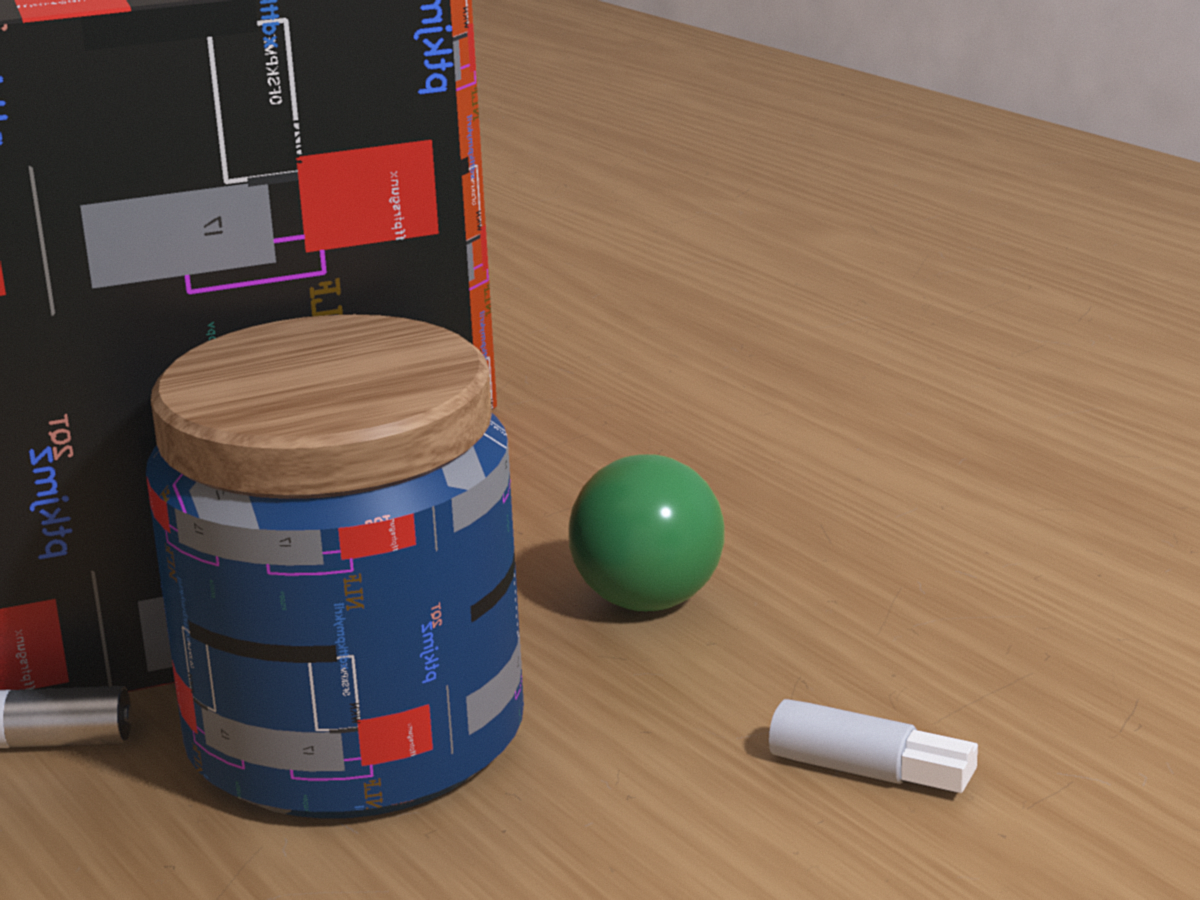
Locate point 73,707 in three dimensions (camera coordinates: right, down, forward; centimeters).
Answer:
(-13.0, 6.4, 52.1)

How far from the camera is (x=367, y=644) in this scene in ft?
1.542

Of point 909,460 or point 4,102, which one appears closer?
point 4,102

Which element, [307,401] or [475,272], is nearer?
[307,401]

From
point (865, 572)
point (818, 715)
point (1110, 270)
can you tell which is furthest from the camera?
point (1110, 270)

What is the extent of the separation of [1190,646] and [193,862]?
0.856 ft

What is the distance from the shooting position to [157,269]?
51.0cm

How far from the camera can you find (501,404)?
0.718m

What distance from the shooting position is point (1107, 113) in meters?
0.976

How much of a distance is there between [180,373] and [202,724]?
3.23 inches

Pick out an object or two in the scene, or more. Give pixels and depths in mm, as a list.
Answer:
- plug [870,746]: 495 mm
- battery [64,716]: 520 mm

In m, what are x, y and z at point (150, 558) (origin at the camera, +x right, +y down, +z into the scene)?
(-0.115, 0.028, 0.538)

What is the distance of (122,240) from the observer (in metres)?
0.504

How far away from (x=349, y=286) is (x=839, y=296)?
0.314 metres

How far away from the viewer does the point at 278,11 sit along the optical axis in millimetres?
496

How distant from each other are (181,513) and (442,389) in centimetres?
6.4

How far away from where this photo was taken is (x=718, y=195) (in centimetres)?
92.1

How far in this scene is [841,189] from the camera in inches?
36.32
